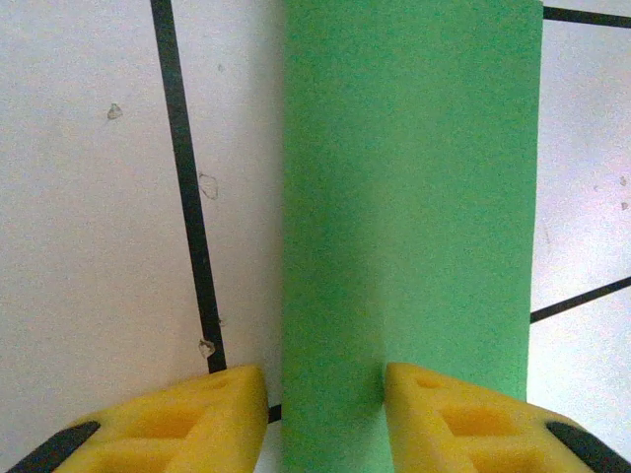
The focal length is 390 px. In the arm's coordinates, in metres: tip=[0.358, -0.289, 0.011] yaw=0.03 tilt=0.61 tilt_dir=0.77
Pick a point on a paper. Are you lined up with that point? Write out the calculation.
Paper: at (414, 197)
Spot straight below the gripper: (319, 380)
Error right in the picture ~ 0.025 m
Error up in the picture ~ 0.044 m
Picture right, in the arm's axes = (cos(yaw), sin(yaw)) = (cos(0.03), sin(0.03)) = (1.000, 0.030)
Picture up, in the arm's axes = (-sin(yaw), cos(yaw)) = (-0.030, 1.000)
Move = error right * picture right + error up * picture up = 0.025 * (1.000, 0.030) + 0.044 * (-0.030, 1.000) = (0.024, 0.045) m
New position = tip + move = (0.358, -0.289) + (0.024, 0.045) = (0.382, -0.244) m
Distance to move = sqrt(0.024**2 + 0.045**2) = 0.051 m
Lined up (within 0.02 m)? 0.051 >= 0.02, so no
